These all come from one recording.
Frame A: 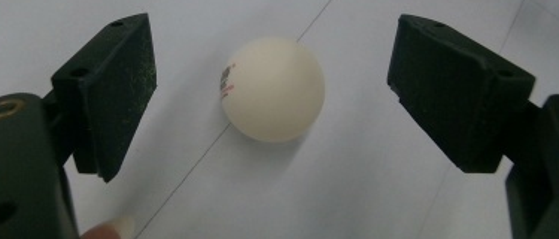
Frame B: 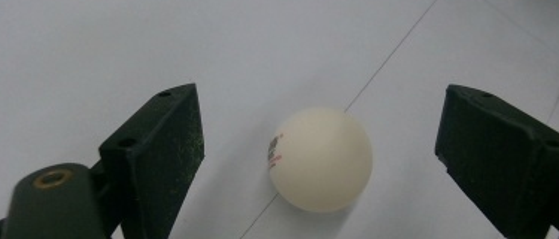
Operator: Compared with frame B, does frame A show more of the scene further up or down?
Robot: down
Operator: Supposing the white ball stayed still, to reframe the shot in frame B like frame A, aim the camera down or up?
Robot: down
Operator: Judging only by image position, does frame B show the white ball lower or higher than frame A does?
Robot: lower
